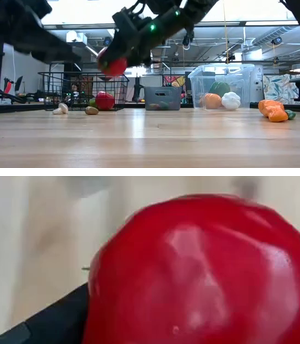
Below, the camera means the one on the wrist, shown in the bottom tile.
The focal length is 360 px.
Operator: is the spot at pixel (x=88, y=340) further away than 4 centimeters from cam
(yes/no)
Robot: yes
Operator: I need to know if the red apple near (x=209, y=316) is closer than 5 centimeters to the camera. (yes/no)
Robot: no
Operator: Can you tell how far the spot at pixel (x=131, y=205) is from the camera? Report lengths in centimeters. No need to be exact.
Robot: 29 centimeters
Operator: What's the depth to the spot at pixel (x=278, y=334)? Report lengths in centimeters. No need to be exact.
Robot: 7 centimeters
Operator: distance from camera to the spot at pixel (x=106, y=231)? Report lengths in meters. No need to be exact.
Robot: 0.28 meters
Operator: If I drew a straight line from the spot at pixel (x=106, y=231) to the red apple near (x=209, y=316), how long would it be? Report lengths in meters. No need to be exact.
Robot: 0.22 meters
